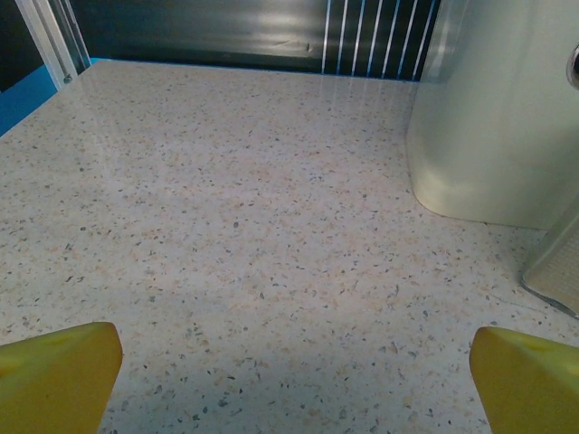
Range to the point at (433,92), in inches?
Approximately 9.4 inches
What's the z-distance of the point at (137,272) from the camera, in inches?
Approximately 8.1 inches
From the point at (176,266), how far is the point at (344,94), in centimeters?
Approximately 25.8 centimeters
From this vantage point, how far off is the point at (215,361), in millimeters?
Approximately 170 millimeters
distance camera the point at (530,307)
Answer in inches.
Approximately 7.7 inches
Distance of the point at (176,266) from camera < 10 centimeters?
No
